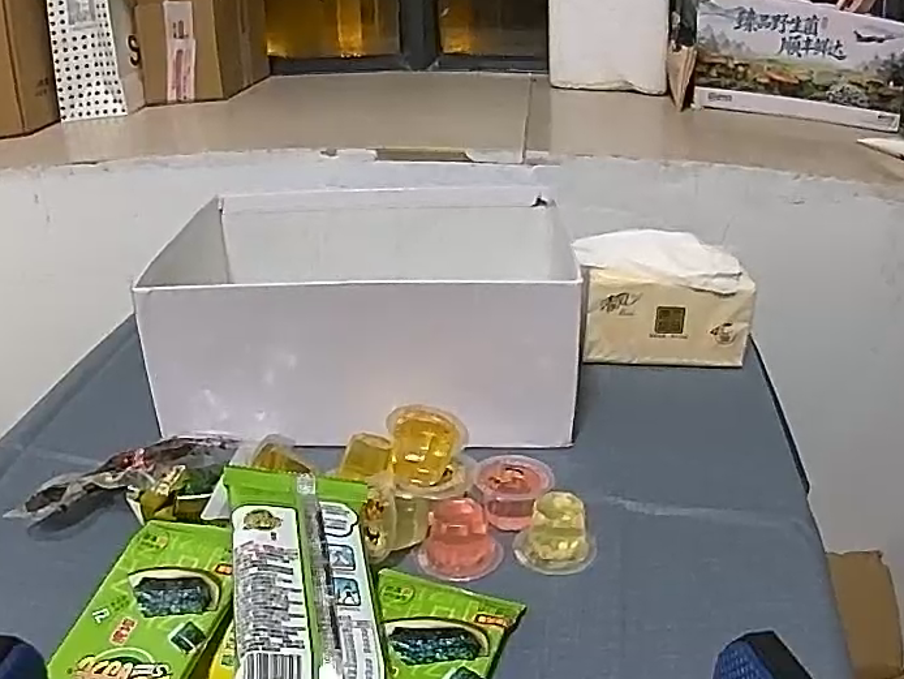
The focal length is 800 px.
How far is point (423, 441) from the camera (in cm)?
44.7
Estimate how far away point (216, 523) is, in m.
0.444
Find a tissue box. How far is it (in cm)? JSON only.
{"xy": [637, 319], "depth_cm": 59.4}
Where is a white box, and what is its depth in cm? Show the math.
Location: (283, 314)
Edge pixels: (136, 317), (581, 317)
Size in pixels = 581 - 136 = 445 px
Physical size ≈ 28.3 cm
Distance = focal length · physical size / size in pixels = 800 · 28.3 / 445 = 50.9 cm
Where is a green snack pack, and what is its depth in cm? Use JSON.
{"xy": [160, 607], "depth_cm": 37.7}
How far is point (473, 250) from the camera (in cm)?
66.6
